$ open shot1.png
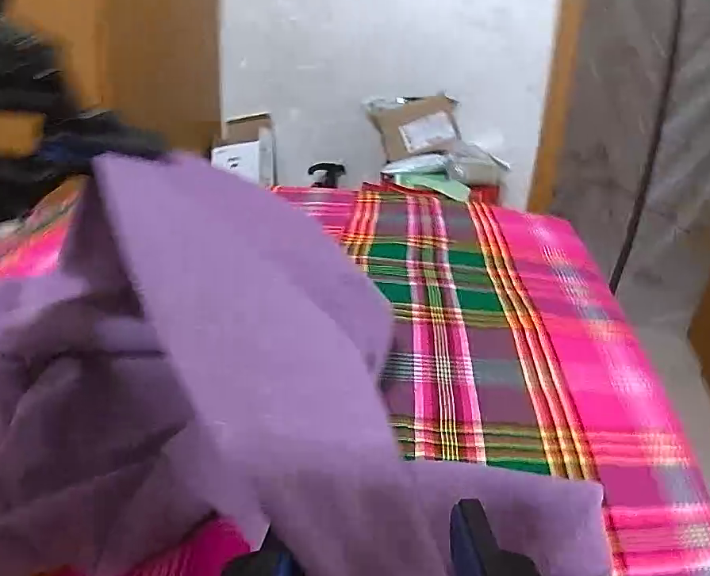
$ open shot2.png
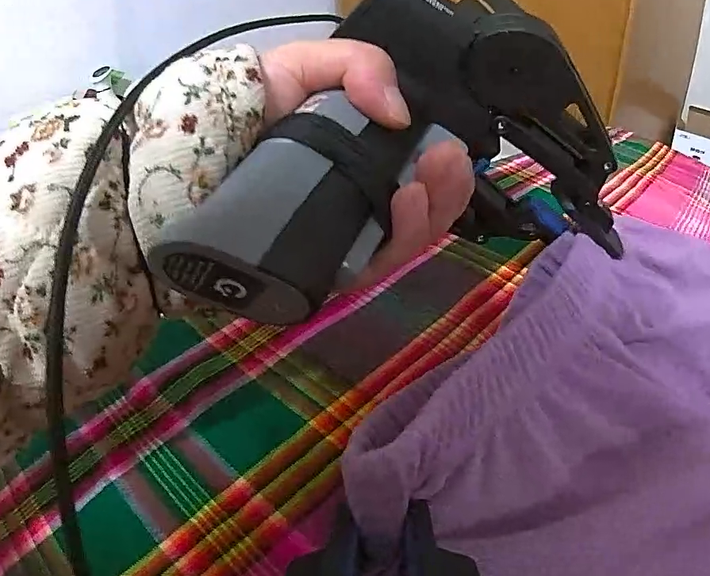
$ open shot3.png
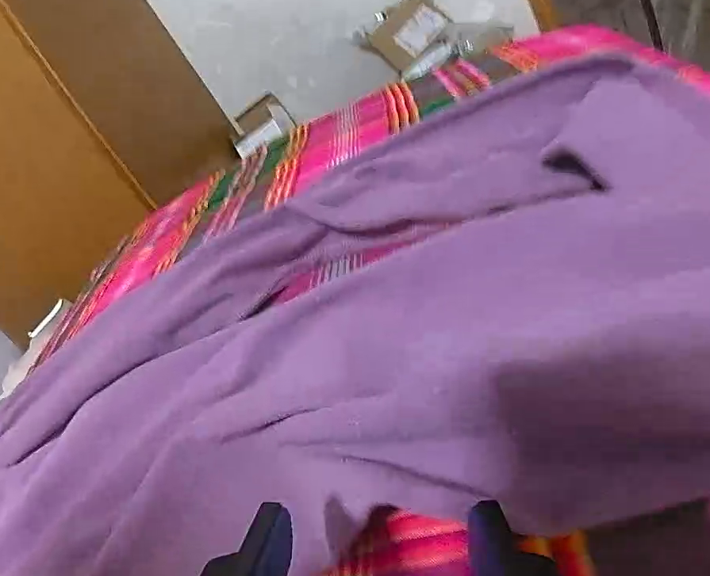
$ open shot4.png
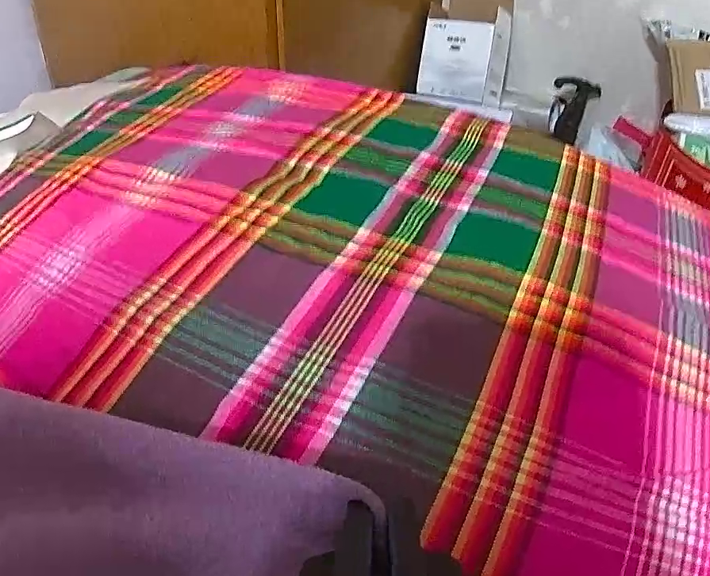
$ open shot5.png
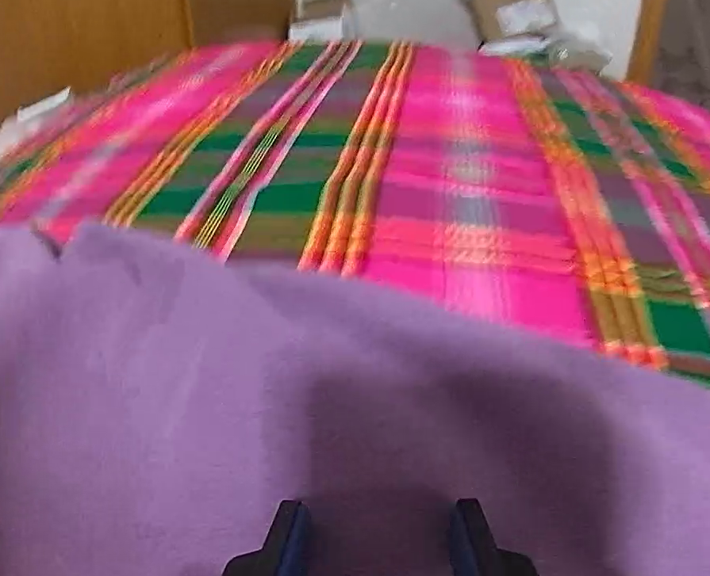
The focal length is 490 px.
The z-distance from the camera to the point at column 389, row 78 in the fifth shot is forty-five centimetres.
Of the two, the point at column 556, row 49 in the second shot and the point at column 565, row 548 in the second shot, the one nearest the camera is the point at column 565, row 548 in the second shot.
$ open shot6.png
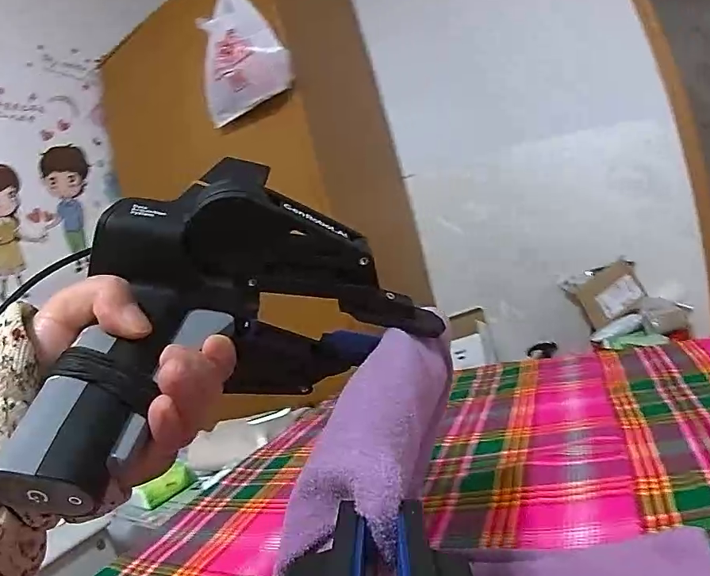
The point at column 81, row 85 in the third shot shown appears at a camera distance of eighty-nine centimetres.
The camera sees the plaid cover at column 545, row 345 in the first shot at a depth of thirty-five centimetres.
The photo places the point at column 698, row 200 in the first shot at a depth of one hundred forty-seven centimetres.
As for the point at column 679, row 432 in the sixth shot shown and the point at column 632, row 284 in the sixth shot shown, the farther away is the point at column 632, row 284 in the sixth shot shown.
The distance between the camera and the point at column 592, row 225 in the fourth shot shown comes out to twenty-three centimetres.
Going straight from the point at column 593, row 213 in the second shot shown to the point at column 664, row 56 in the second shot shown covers ninety-nine centimetres.
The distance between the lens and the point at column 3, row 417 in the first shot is twenty-three centimetres.
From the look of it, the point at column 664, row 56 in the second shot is eighty-six centimetres from the camera.
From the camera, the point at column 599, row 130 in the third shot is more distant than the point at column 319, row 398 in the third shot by five centimetres.
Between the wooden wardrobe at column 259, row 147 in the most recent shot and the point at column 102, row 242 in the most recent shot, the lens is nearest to the point at column 102, row 242 in the most recent shot.
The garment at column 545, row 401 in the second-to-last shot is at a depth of thirteen centimetres.
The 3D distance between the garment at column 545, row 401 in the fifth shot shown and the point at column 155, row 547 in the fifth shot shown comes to twelve centimetres.
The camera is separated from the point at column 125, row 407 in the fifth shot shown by fourteen centimetres.
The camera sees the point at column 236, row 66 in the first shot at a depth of one hundred thirty-seven centimetres.
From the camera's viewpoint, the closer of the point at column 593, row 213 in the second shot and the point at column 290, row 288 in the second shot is the point at column 290, row 288 in the second shot.
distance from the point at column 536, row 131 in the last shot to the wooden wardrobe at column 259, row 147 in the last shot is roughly eighty-seven centimetres
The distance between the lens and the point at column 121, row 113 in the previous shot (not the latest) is forty-four centimetres.
